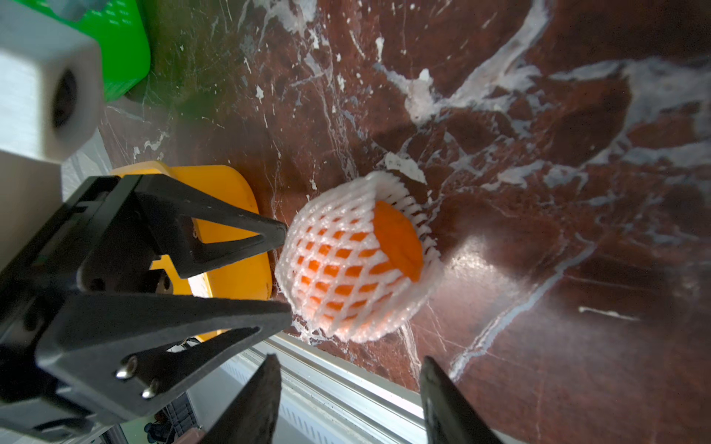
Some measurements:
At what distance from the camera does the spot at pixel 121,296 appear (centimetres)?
9

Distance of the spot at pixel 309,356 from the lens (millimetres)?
256

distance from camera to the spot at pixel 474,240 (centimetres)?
13

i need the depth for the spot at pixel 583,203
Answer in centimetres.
10

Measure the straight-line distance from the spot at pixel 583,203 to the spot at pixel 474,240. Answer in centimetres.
4

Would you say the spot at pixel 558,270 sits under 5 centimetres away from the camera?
nope

